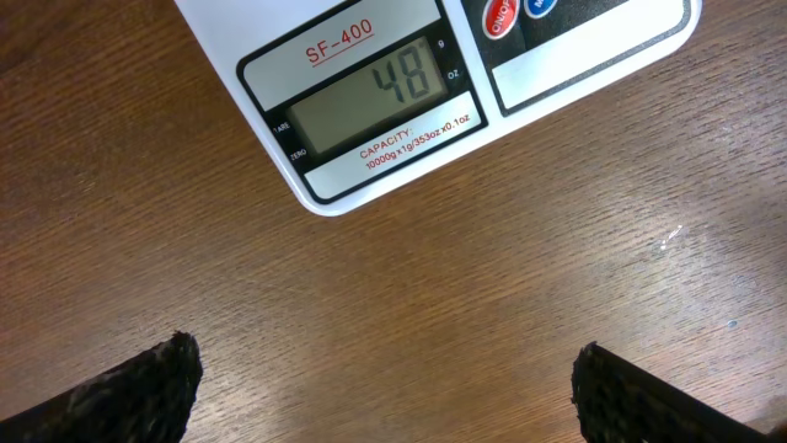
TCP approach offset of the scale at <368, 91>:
69 mm.
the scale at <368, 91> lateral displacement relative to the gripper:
Left 9 mm.
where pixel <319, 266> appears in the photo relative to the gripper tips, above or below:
Above.
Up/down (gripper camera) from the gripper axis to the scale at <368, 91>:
Up.
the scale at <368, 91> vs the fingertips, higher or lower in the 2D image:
Higher.
